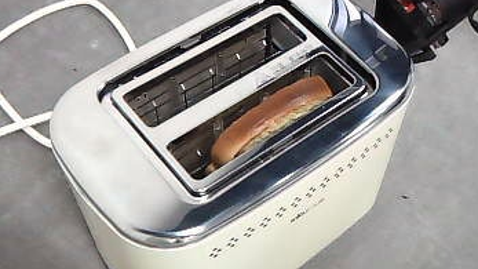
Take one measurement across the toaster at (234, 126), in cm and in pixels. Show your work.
True span ≈ 21.2 cm
Edges: (174, 29), (314, 254)
Span in the image = √((314 − 174)² + (254 − 29)²) = 265 px
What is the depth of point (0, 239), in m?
0.562
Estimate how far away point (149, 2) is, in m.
0.722
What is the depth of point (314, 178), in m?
0.417
